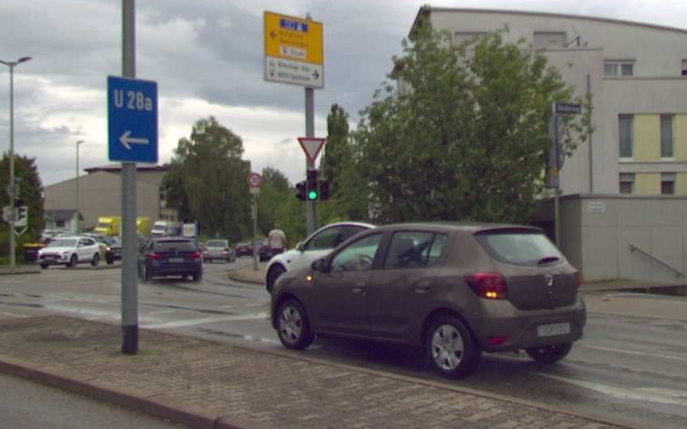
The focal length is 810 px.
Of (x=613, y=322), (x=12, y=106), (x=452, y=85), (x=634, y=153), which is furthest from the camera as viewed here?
(x=634, y=153)

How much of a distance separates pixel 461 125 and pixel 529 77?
2374 millimetres

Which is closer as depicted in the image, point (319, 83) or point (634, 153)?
point (319, 83)

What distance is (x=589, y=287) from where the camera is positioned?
23.8 feet

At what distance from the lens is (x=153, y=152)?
8.79 metres

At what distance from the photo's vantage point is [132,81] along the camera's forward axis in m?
8.61

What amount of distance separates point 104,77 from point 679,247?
17882 mm

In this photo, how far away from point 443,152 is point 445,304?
13395 millimetres

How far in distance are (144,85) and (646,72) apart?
121ft

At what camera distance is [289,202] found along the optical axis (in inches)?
1524

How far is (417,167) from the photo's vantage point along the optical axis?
20.3m

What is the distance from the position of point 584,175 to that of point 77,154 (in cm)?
3895

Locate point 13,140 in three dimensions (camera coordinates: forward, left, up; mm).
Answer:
(34368, 13963, 3054)

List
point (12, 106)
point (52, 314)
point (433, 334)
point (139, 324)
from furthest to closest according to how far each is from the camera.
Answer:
point (12, 106)
point (52, 314)
point (139, 324)
point (433, 334)

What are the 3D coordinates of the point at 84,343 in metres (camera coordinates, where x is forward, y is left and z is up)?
(9.80, 3.13, -1.51)

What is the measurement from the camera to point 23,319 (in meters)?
13.3

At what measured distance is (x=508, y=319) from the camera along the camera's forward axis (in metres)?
7.27

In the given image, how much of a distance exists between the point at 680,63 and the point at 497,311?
125 ft

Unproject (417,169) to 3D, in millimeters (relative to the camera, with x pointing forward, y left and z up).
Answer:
(20315, -1884, 1103)

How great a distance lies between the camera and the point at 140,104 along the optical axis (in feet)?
28.7

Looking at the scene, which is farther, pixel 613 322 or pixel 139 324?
pixel 139 324

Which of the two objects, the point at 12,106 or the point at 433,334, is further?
the point at 12,106

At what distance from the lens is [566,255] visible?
27.2 ft
